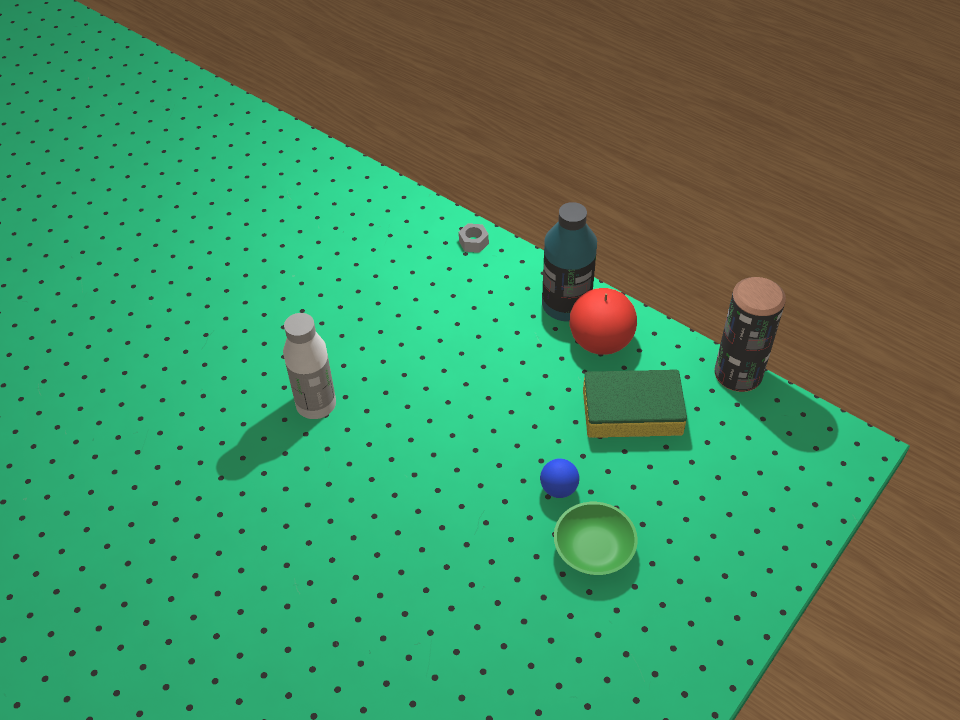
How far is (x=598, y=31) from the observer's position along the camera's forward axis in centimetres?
295.7

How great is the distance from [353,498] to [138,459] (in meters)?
0.236

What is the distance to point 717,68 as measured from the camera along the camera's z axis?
2849 mm

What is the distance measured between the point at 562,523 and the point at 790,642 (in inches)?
36.80

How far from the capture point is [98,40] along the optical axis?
1643mm

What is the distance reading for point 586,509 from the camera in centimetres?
110.8

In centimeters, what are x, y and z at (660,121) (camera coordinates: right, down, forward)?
(44.2, -58.4, 271.9)

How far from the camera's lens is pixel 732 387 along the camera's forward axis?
120.9 cm

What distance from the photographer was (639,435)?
3.861 feet

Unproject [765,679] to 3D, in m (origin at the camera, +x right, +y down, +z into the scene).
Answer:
(0.468, 0.524, 1.821)

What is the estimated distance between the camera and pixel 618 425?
116.2 centimetres

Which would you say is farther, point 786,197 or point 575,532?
point 786,197

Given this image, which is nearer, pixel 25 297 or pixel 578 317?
pixel 578 317

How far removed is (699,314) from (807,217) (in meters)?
0.400

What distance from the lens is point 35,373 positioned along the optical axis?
124.7 cm

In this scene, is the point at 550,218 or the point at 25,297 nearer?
the point at 25,297

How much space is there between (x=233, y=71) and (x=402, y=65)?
43.6 cm
